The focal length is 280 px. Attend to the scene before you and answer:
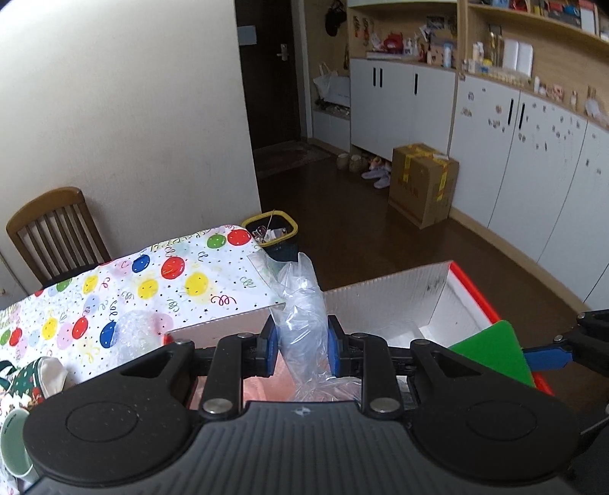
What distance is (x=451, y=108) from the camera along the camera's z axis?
1.390m

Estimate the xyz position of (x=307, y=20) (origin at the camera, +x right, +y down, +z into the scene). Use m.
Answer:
(0.058, -2.259, 2.073)

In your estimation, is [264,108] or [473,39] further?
[264,108]

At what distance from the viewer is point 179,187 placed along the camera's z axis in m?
1.101

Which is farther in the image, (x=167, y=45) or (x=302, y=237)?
(x=302, y=237)

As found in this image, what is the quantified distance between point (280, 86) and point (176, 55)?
6.598 ft

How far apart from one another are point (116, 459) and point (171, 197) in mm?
1219

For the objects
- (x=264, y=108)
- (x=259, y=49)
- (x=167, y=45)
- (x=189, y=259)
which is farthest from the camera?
(x=264, y=108)

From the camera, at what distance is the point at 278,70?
241.9cm

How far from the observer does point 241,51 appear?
2140 mm

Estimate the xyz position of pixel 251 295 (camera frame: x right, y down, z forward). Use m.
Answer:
(-0.070, 0.057, 0.386)

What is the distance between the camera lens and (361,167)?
2.325 metres

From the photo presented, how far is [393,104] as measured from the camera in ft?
5.821

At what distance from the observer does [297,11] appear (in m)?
2.013

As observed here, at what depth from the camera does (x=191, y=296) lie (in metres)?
0.387

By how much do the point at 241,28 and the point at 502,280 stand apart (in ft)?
9.468

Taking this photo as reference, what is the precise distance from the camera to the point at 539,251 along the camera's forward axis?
121.3 cm

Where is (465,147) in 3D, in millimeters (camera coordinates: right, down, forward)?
(990, -640, 1432)

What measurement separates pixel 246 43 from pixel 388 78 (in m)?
1.406

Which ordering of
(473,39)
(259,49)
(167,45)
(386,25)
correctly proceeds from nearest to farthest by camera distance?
(167,45) → (473,39) → (386,25) → (259,49)

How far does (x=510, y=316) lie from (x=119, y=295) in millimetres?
1539

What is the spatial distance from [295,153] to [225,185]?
5.499ft
